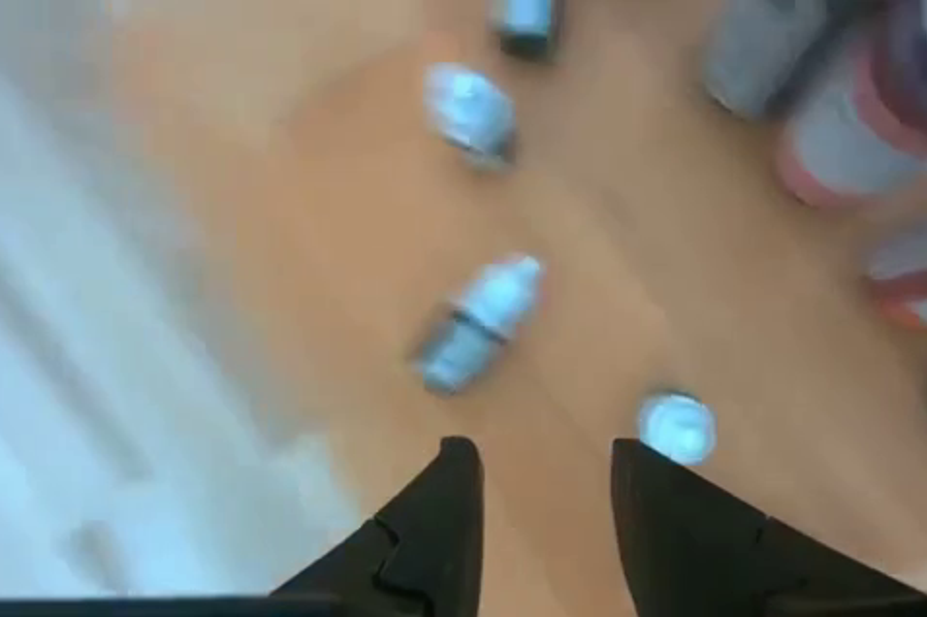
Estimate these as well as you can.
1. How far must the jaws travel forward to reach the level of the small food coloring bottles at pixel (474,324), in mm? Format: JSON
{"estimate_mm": 81}
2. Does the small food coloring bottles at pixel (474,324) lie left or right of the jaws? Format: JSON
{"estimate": "left"}
